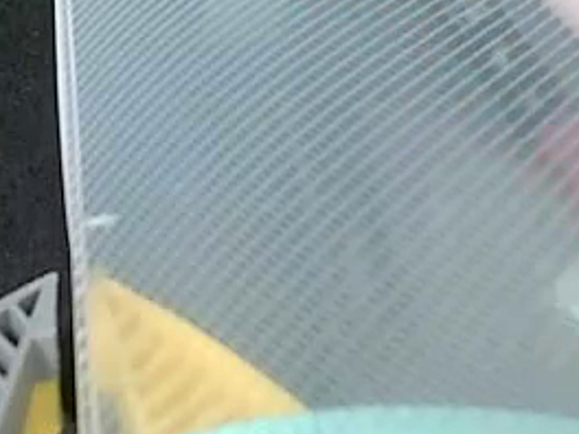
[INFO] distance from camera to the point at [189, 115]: 191 mm
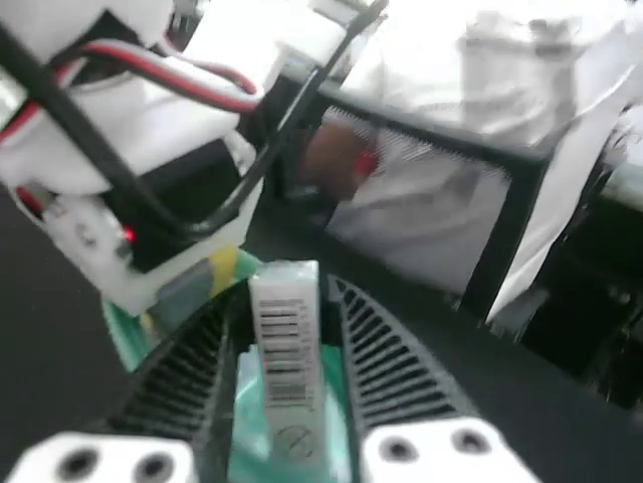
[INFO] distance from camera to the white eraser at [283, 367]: 132 mm
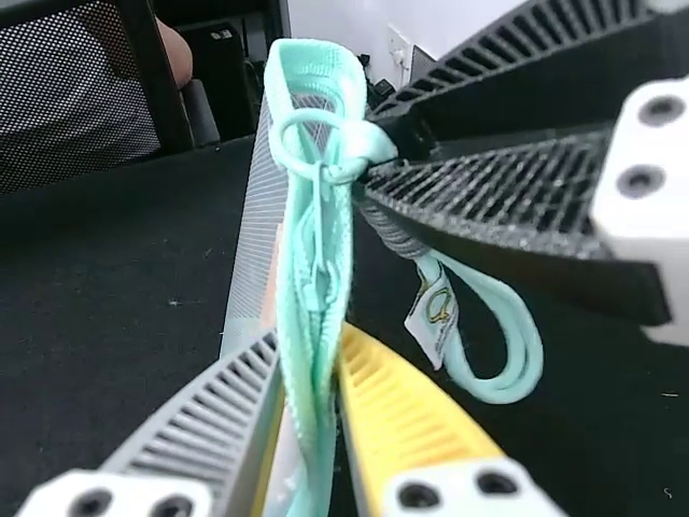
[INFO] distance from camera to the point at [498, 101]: 118 mm
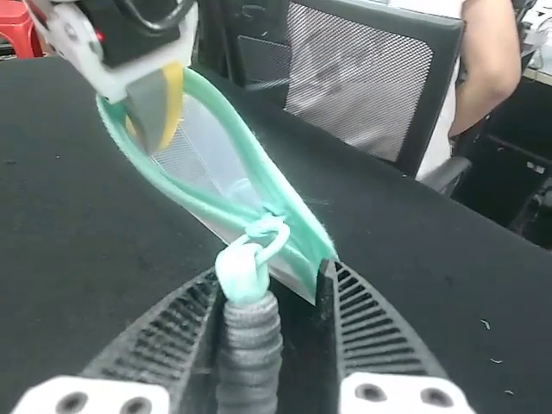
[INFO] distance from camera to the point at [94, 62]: 135 mm
